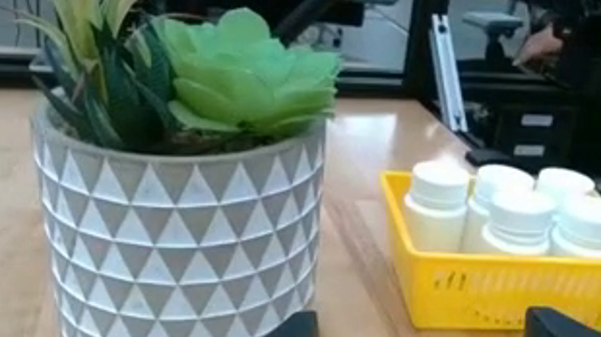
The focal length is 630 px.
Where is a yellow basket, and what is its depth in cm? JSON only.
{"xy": [468, 291], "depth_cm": 35.2}
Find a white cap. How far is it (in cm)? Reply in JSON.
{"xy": [439, 177], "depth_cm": 38.7}
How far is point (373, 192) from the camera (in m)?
0.53
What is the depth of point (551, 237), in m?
0.37
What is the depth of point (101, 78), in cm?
23.5
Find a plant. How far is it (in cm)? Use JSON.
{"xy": [175, 88], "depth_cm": 23.9}
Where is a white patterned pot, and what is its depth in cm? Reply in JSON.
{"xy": [185, 233], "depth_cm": 24.7}
